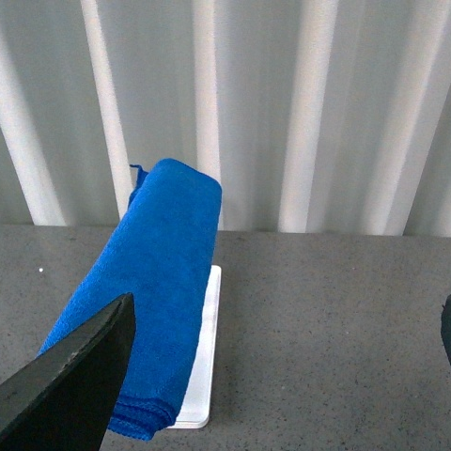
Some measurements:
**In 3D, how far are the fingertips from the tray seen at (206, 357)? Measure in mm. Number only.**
361

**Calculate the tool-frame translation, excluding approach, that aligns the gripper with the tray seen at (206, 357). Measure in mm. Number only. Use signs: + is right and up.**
-60, -275

